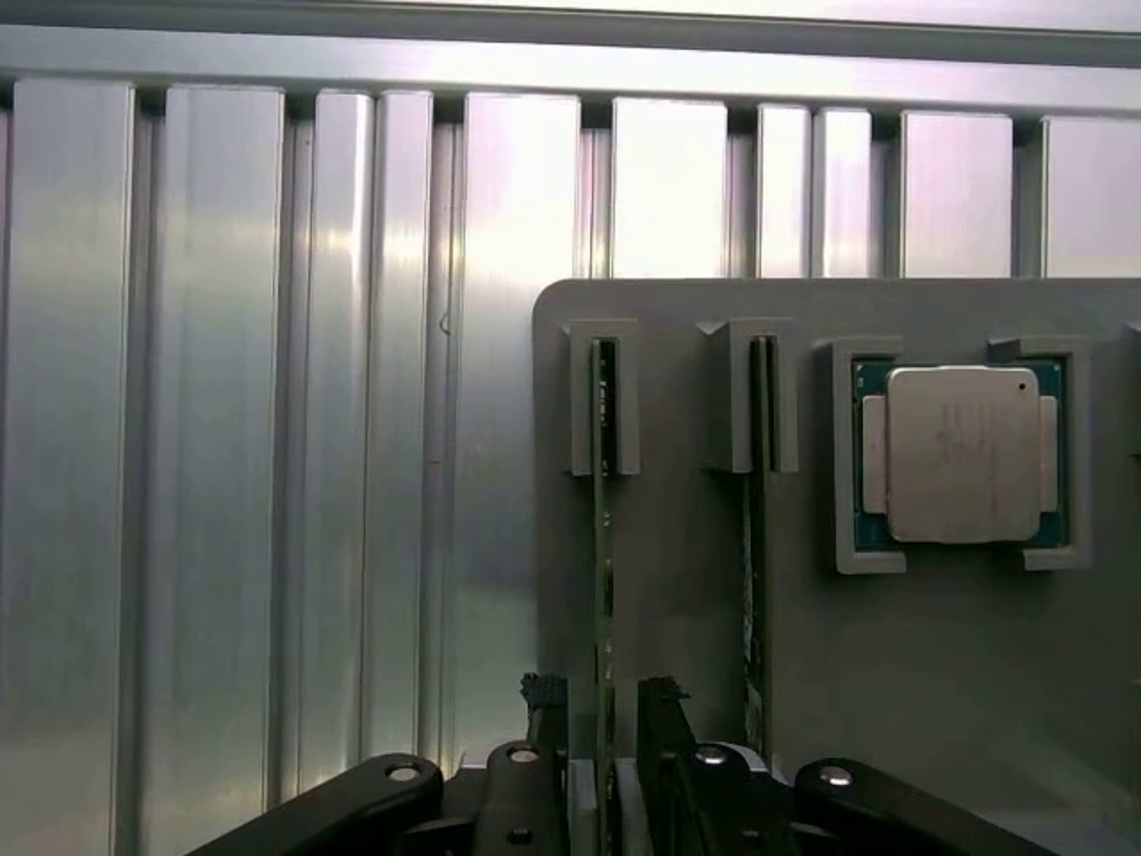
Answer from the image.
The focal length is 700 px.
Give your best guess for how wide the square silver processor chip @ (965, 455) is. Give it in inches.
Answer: It measures about 1.5in.
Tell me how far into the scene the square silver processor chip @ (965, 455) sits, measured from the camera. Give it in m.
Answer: 0.169m from the camera.
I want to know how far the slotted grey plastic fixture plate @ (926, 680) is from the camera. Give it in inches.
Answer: 7.2in.
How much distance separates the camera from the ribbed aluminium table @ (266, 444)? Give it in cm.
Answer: 18.4cm from the camera.
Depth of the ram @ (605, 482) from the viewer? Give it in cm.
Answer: 16.5cm from the camera.
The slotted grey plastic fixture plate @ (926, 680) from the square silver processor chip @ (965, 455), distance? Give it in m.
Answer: Roughly 0.061m.
